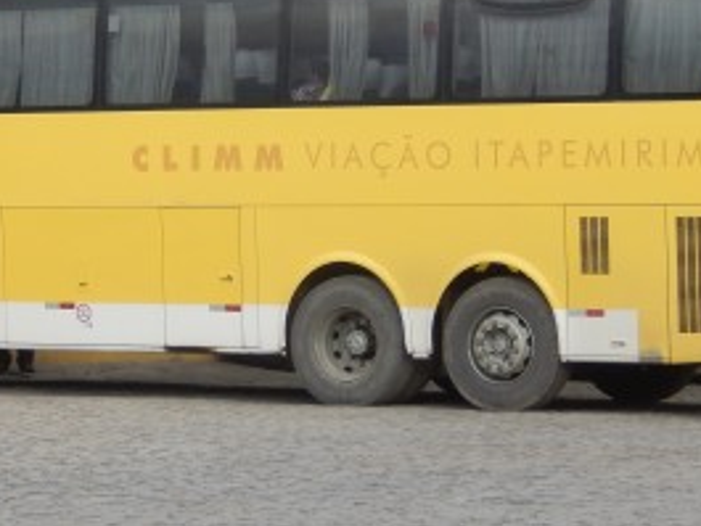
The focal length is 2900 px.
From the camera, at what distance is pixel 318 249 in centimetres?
2076

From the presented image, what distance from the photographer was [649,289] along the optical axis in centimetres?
1959

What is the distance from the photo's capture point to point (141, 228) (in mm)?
21322

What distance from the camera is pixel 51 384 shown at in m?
23.7

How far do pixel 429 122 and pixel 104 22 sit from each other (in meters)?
2.72

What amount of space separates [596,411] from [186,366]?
7225 millimetres

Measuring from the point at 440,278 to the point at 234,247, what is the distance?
1.62 meters

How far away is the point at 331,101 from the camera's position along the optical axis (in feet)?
68.2

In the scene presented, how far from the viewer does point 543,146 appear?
20.0m

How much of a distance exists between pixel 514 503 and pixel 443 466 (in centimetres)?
191

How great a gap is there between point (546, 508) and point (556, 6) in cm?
738

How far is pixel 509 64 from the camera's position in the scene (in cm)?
2018

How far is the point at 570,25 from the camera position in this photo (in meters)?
19.9

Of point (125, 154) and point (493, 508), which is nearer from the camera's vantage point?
point (493, 508)

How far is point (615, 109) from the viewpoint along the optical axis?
64.8 feet

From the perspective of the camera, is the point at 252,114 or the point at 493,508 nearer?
the point at 493,508

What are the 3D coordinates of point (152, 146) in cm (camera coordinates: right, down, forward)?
(-146, -86, 2131)

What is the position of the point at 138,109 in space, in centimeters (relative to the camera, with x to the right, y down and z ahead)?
(-156, -113, 2138)

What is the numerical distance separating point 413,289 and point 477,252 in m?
0.56

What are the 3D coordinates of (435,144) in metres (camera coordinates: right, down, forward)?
(0.59, -0.84, 20.40)

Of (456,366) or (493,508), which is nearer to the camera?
(493,508)
